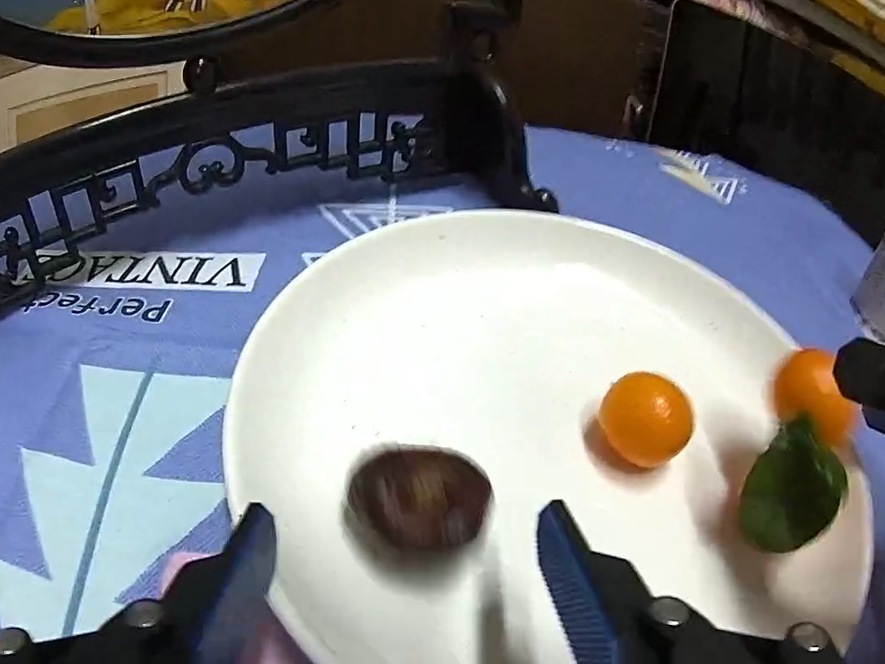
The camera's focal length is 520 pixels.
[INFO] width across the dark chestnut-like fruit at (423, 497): 42 millimeters
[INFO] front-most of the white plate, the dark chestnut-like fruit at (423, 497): the dark chestnut-like fruit
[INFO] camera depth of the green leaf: 130 millimeters
